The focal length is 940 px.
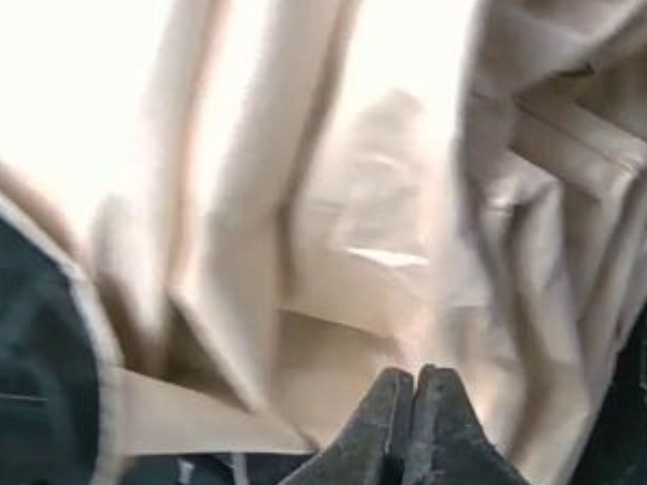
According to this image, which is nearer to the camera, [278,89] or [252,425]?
[278,89]

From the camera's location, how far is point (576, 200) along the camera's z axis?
16.7 centimetres

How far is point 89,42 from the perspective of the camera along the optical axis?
151 mm

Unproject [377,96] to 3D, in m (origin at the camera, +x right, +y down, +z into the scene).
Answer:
(0.009, -0.022, 0.142)

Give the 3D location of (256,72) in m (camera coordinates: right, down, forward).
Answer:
(-0.009, -0.025, 0.140)

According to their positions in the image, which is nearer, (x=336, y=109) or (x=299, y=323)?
(x=336, y=109)

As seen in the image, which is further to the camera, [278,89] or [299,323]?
[299,323]

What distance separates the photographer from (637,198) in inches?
6.72

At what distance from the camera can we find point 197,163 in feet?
0.49

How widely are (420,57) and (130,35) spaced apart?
4.3 centimetres

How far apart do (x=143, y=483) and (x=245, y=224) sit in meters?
0.25

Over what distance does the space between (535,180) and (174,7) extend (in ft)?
0.20

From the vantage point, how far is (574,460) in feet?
0.63

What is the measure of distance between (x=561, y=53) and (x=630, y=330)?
0.07 metres

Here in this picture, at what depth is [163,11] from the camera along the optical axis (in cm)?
14.1

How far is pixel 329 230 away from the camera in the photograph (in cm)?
15.5

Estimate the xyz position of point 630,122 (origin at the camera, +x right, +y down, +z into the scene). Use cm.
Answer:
(5.9, -2.3, 17.5)

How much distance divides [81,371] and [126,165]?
0.170 feet

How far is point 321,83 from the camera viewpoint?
14.7 cm

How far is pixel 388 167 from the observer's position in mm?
147
